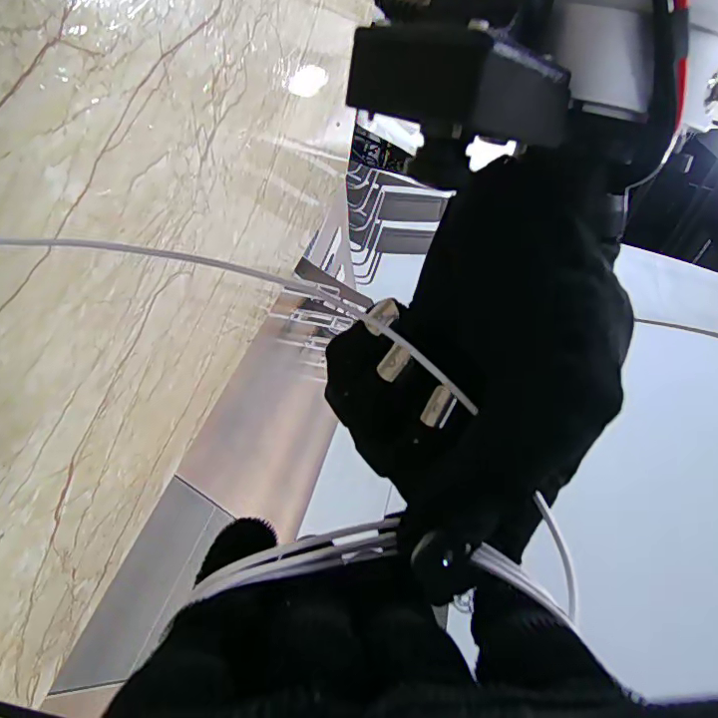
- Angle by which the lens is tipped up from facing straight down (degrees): 87
